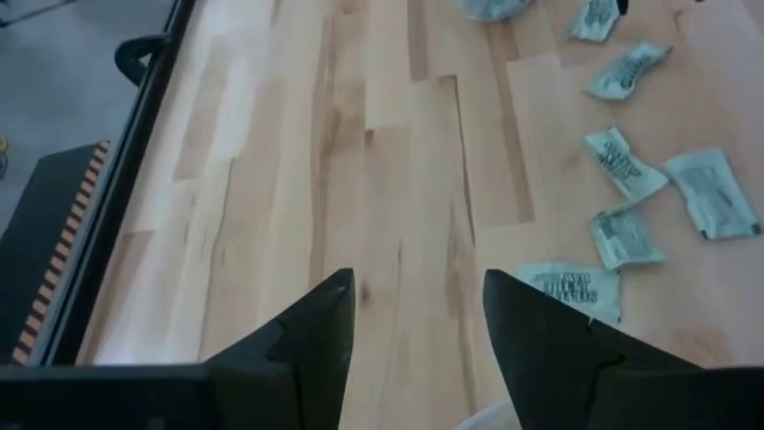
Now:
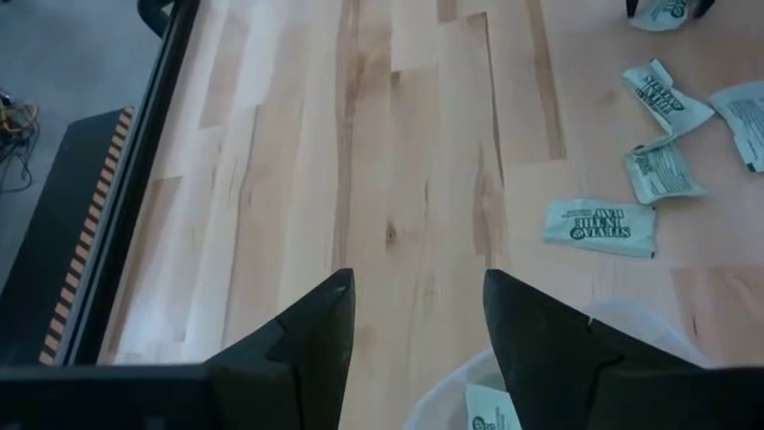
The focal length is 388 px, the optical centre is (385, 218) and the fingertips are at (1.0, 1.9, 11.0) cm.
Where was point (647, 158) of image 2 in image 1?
[610, 223]
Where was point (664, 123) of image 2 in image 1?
[623, 189]
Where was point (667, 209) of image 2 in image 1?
[631, 274]
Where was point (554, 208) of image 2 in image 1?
[524, 271]
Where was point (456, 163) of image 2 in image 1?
[428, 223]
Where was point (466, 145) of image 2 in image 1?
[437, 205]
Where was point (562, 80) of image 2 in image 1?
[528, 142]
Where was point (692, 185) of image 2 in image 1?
[653, 250]
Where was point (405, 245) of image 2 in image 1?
[379, 307]
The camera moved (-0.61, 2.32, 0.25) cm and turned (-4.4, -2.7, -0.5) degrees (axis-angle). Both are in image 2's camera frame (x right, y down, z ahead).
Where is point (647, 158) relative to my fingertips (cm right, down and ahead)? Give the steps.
Match in image 1: (610, 223)
Lens distortion: small
With the camera's turn undone = (610, 223) rotated by (4.4, 2.7, 0.5) degrees = (636, 195)
Parallax in y = 195 - 158 = 37 px
Pixels from centre = 195 - 218 = -23 px
Depth = (focal length · move down - pixels from centre · move ahead) / parallax = (388 · 2.32 - (-23) · 0.25) / 37 = (900.16 - (-5.75)) / 37 = 905.91 / 37 = 24.5 cm
Right of the camera ≈ 16.8 cm
Down from the camera ≈ -3.8 cm
Offset = (right, down, depth) - fingertips = (16.8, -3.8, 24.5) - (1.0, 1.9, 11.0) = (15.8, -5.7, 13.5) cm
Between the fingers? no
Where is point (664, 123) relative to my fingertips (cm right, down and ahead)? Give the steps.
Match in image 1: (623, 189)
Lens distortion: small
With the camera's turn undone = (623, 189) rotated by (4.4, 2.7, 0.5) degrees = (652, 160)
Parallax in y = 160 - 123 = 37 px
Pixels from centre = 160 - 218 = -58 px
Depth = (focal length · move down - pixels from centre · move ahead) / parallax = (388 · 2.32 - (-58) · 0.25) / 37 = (900.16 - (-14.5)) / 37 = 914.66 / 37 = 24.7 cm
Right of the camera ≈ 18.0 cm
Down from the camera ≈ -6.2 cm
Offset = (right, down, depth) - fingertips = (18.0, -6.2, 24.7) - (1.0, 1.9, 11.0) = (17.0, -8.1, 13.7) cm
Between the fingers? no
